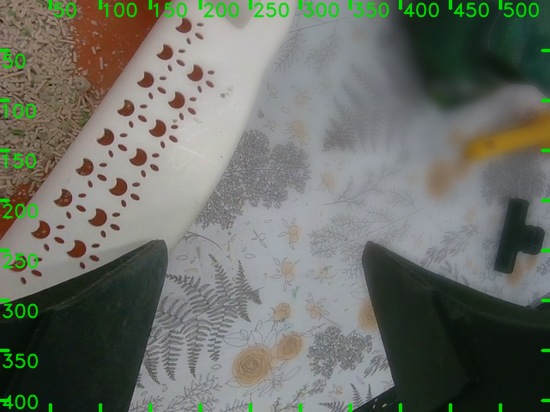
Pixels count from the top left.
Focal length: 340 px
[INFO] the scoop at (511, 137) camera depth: 390 mm
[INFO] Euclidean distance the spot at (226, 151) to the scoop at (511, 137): 383 mm
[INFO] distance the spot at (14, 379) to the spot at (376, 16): 376 mm
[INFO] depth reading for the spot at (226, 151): 166 mm
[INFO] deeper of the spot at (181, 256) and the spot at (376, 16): the spot at (376, 16)
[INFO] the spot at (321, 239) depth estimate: 334 mm
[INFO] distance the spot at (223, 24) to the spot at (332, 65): 179 mm
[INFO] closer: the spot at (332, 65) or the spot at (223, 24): the spot at (223, 24)
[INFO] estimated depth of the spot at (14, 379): 62 mm
